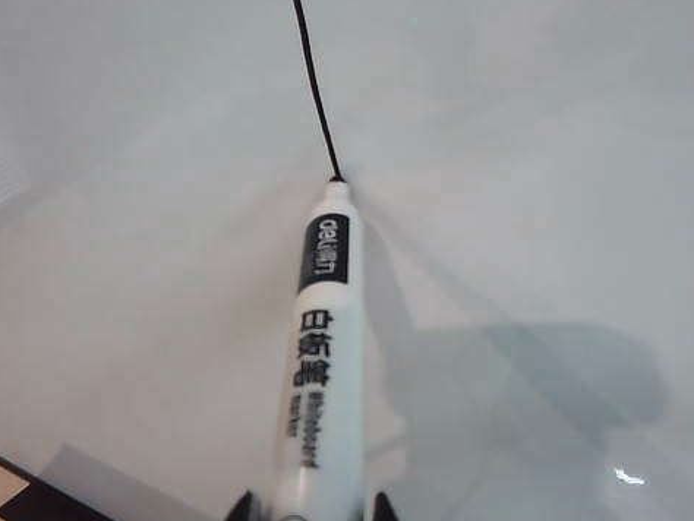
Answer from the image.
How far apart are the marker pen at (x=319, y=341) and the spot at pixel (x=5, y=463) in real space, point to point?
Approximately 53.3 centimeters.

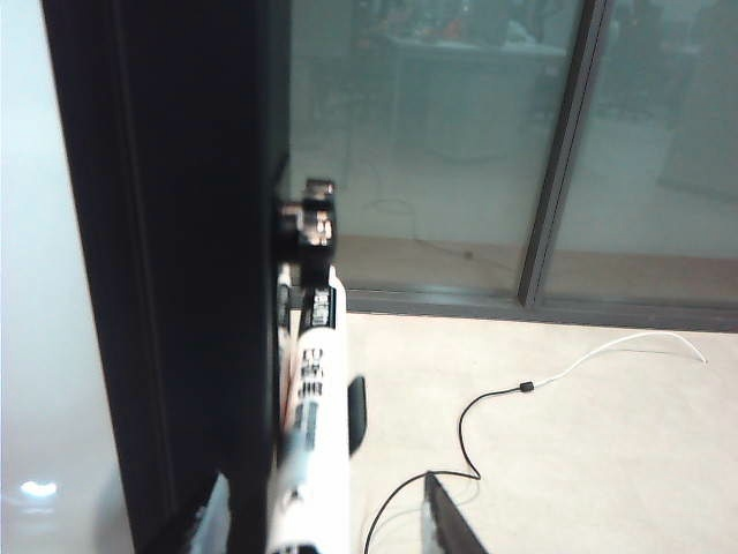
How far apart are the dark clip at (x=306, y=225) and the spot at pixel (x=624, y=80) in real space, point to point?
Approximately 165.1 centimeters.

